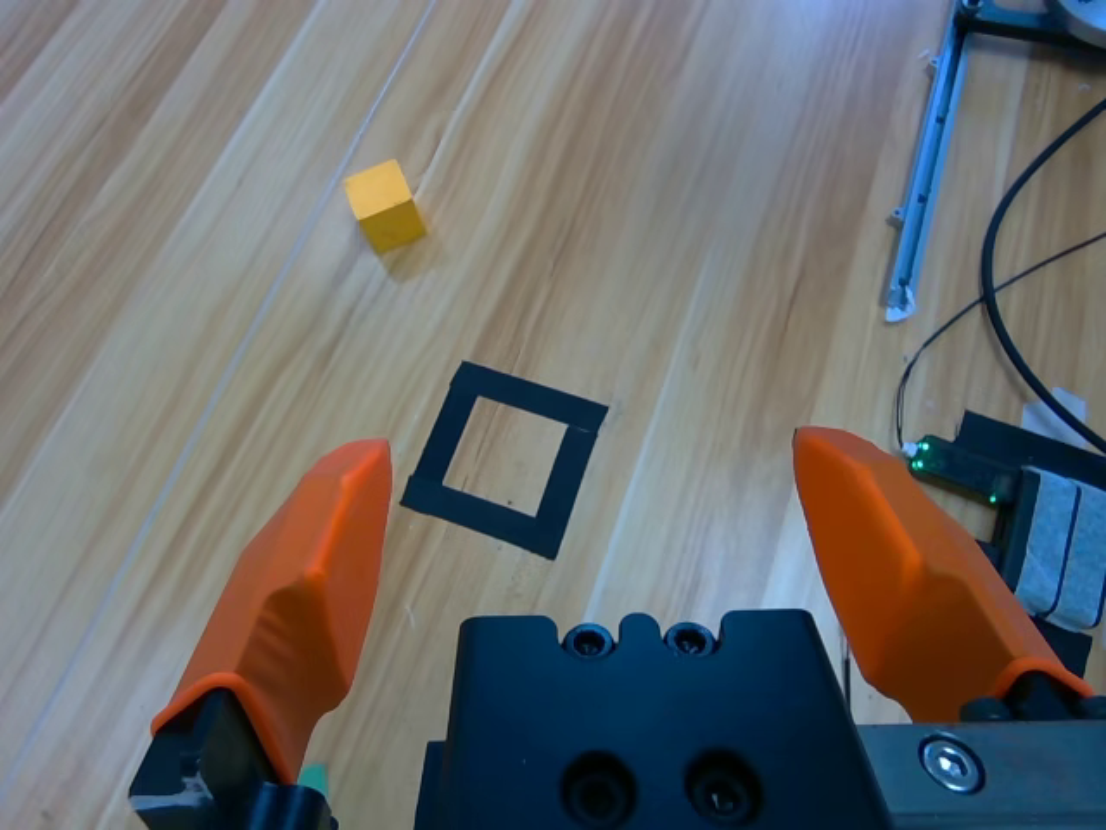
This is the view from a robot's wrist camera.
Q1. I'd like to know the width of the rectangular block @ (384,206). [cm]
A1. 3.8

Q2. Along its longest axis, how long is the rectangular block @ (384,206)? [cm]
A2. 5.4

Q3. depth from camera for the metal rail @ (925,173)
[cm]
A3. 45.0

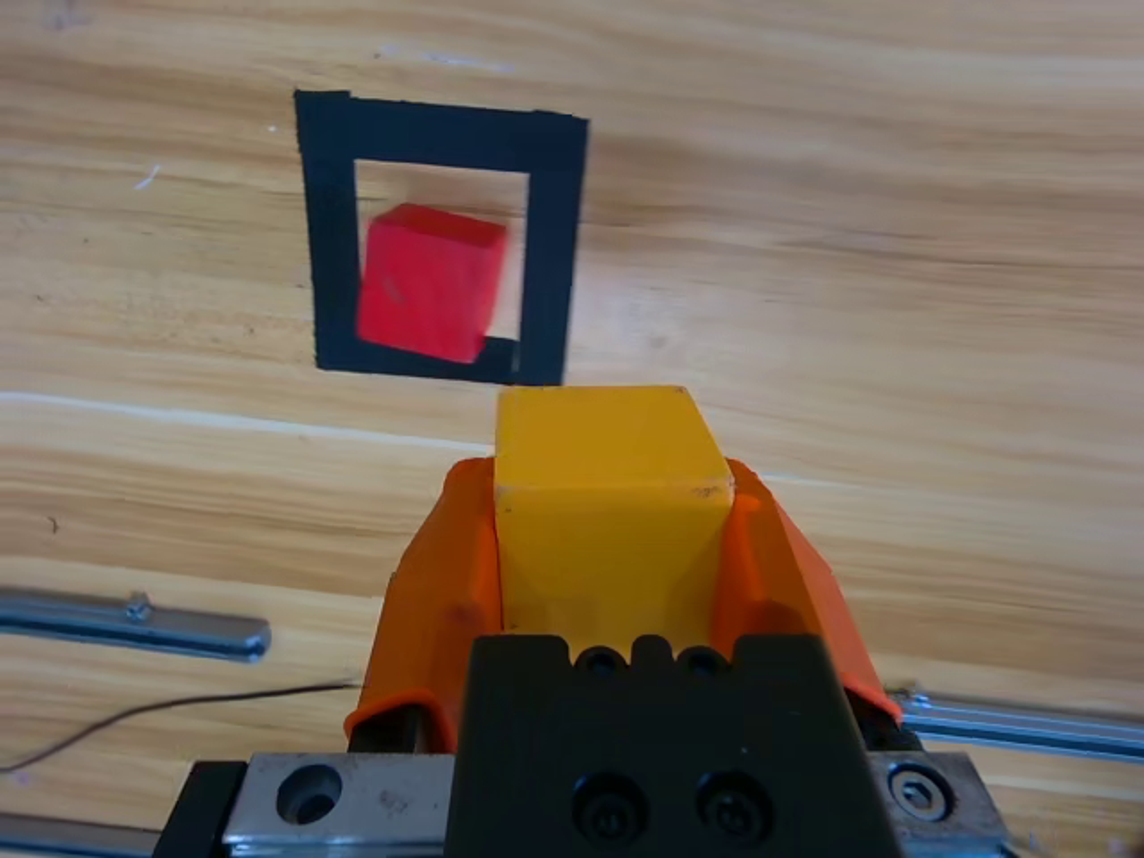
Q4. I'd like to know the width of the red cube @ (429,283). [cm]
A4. 4.3

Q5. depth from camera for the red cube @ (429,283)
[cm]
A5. 22.5

